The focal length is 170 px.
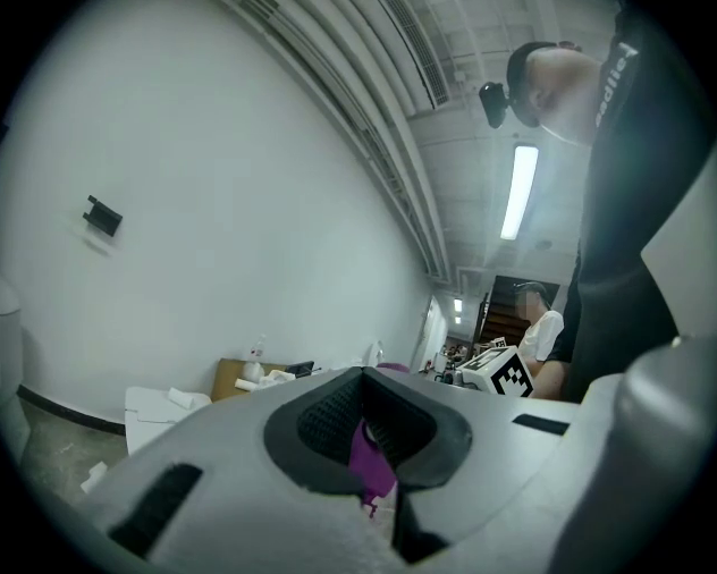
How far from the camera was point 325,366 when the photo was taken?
144.8 centimetres

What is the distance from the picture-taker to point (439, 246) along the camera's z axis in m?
2.370

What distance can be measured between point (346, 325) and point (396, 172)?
1.600 metres

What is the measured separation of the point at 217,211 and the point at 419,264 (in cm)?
293.2

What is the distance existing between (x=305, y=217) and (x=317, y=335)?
2.955 ft

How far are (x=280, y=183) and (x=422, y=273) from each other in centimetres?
287.0

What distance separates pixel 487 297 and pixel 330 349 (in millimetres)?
3802

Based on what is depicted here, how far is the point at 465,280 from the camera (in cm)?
326.2

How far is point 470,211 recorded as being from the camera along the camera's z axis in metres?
1.870

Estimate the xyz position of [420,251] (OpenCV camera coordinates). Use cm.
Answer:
(109.7, -63.6, 291.0)

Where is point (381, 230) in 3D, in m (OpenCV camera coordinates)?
(0.261, -0.634, 1.867)

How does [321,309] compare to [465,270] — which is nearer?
[321,309]

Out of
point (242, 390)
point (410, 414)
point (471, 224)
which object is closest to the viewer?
point (410, 414)

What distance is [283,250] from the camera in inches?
40.05

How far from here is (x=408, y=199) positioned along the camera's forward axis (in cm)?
176.1

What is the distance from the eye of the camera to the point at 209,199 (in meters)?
0.629

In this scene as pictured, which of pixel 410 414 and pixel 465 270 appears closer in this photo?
pixel 410 414

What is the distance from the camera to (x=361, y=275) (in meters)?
1.685

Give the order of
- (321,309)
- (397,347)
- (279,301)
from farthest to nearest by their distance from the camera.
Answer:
(397,347) > (321,309) > (279,301)

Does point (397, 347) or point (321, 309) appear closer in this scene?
point (321, 309)

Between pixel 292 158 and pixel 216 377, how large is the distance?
1408 millimetres

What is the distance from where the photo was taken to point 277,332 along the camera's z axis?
3.468 ft

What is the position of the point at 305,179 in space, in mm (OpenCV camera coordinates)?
(-364, -739, 1042)
